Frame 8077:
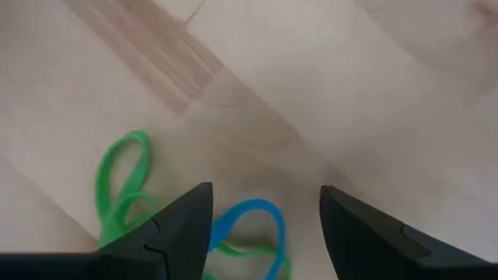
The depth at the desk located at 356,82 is 107 mm.
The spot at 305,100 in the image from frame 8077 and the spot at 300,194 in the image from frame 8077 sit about 37 mm from each other.
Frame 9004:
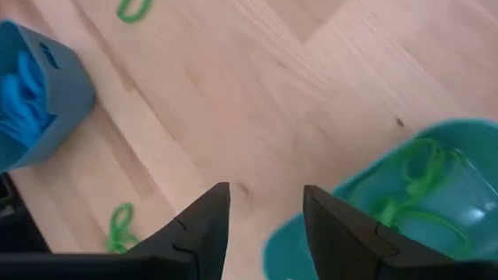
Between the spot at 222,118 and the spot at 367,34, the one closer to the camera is the spot at 367,34.
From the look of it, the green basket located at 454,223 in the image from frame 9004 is 194 mm from the camera.
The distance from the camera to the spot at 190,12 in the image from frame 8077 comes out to 109 mm.
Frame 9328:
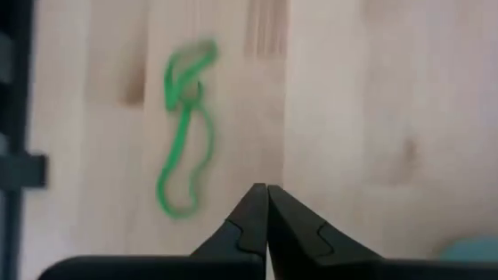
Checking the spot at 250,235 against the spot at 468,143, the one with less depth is the spot at 250,235.
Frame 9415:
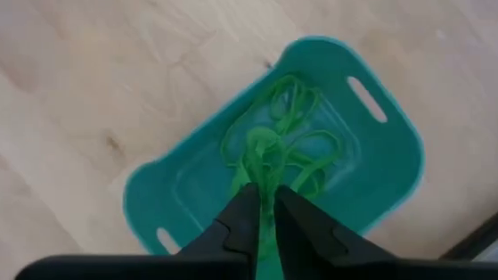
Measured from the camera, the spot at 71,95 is 215 mm away.
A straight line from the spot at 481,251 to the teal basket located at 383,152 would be 98 mm long.
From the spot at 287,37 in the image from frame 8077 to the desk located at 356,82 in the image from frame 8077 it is 30 mm.
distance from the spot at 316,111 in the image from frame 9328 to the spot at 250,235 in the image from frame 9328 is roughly 123 mm
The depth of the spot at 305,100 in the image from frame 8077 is 109 mm.
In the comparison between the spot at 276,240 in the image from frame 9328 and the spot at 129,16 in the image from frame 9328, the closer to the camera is the spot at 276,240 in the image from frame 9328.
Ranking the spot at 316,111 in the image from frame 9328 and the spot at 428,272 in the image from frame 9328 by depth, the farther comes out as the spot at 316,111 in the image from frame 9328.
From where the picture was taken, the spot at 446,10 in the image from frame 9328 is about 169 mm away.
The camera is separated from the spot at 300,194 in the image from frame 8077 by 115 mm.
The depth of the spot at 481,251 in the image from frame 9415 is 194 mm.
